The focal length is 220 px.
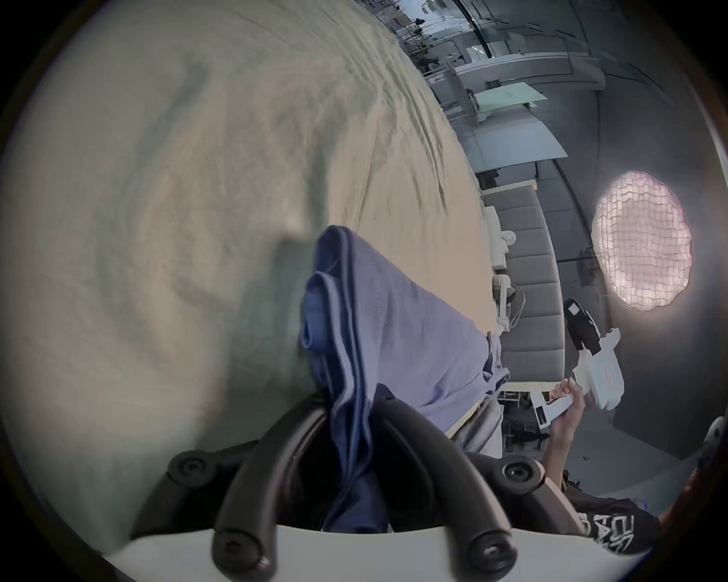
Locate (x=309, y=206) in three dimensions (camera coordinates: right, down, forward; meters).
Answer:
(-0.029, -0.045, 0.106)

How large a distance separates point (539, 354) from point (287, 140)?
1.144m

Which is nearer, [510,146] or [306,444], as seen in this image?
[306,444]

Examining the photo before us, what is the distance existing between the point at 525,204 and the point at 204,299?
1.457 m

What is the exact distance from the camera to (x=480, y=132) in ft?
8.491

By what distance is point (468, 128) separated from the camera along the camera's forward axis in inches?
110.44

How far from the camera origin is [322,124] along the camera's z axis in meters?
0.113

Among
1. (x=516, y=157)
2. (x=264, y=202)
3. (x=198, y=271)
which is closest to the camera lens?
(x=198, y=271)

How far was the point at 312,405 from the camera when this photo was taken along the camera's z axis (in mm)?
80

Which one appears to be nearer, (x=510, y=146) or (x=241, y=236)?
(x=241, y=236)

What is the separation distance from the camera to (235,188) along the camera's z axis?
72 millimetres

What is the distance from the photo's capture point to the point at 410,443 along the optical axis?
59 millimetres

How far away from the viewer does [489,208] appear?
2.782ft

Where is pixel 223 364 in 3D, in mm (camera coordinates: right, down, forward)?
(-52, 27, 66)

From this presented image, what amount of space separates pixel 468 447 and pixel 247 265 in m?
0.622

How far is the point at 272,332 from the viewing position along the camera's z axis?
0.085 m

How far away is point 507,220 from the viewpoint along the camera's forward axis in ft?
3.395

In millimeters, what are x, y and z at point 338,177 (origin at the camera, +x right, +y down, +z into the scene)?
(-17, -74, 126)

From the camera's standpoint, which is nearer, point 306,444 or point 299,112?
point 306,444

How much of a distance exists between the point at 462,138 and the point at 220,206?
13.622ft

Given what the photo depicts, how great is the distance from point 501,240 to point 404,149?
854 mm

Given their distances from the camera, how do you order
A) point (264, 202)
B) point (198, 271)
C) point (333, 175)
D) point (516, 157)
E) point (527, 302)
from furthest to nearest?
point (516, 157) > point (527, 302) > point (333, 175) > point (264, 202) > point (198, 271)
